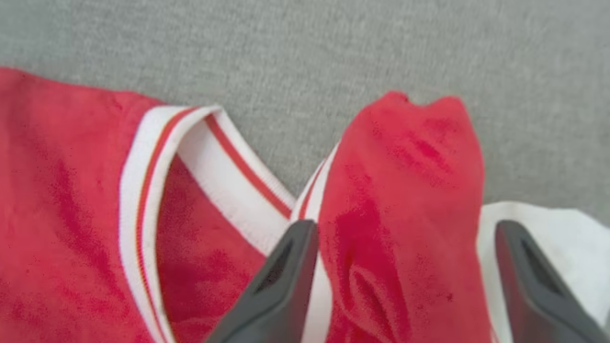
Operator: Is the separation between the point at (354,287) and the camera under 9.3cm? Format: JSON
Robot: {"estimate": false}
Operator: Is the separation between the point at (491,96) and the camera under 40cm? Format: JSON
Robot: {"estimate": true}
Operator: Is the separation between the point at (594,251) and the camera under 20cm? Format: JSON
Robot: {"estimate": true}
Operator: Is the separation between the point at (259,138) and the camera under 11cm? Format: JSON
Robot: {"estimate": false}
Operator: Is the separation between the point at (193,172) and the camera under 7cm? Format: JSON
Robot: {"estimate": false}
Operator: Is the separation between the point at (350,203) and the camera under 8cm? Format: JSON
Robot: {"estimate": false}
